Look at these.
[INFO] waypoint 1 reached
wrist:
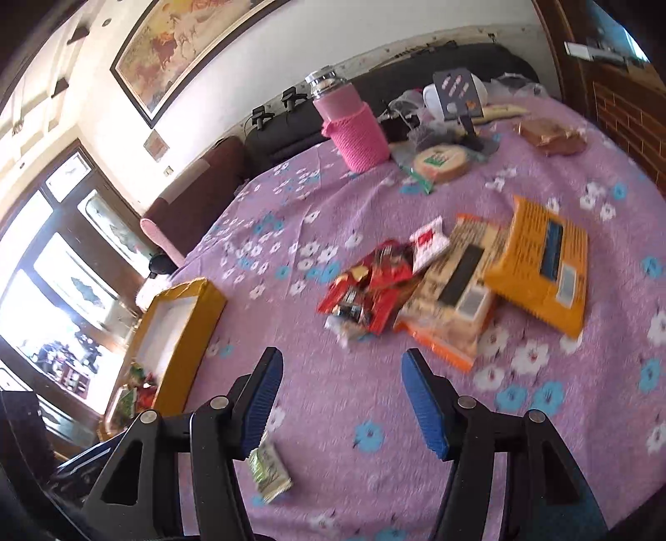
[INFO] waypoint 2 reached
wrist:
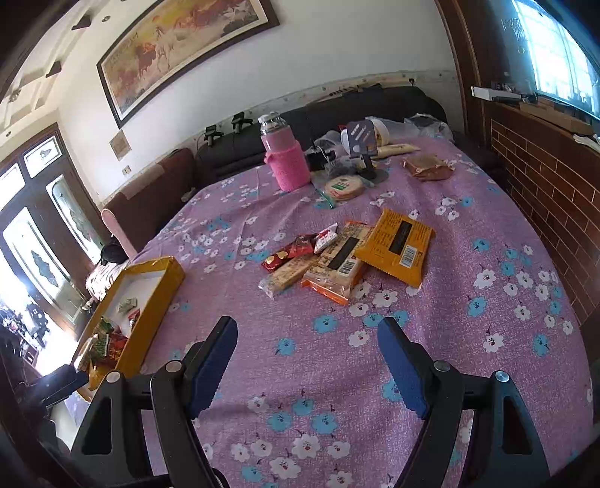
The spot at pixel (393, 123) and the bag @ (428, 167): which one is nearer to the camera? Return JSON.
{"value": "bag @ (428, 167)"}
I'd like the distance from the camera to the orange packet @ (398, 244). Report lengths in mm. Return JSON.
{"value_mm": 259}
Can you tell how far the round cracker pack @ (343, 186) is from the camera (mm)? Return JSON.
{"value_mm": 434}
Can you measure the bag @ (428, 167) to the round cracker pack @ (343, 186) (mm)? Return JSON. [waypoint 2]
{"value_mm": 171}
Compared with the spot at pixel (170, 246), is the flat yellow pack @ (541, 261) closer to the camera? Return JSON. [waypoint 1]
{"value": true}
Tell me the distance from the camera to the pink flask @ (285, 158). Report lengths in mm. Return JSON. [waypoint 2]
{"value_mm": 467}
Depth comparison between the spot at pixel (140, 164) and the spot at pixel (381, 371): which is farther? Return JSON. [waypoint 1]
{"value": "spot at pixel (140, 164)"}
